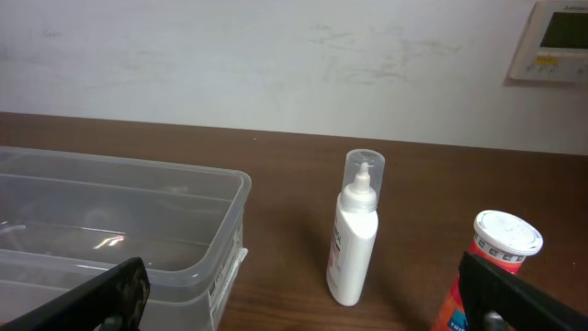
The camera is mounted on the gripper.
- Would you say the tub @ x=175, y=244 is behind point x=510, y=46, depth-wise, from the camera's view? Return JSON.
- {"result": false}
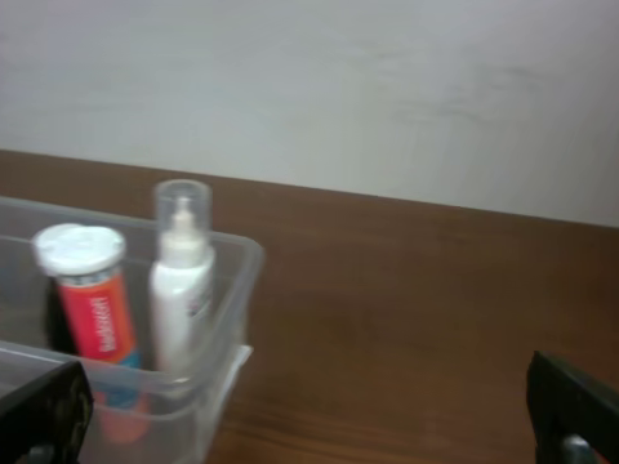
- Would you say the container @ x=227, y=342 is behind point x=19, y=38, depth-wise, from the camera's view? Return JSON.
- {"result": false}
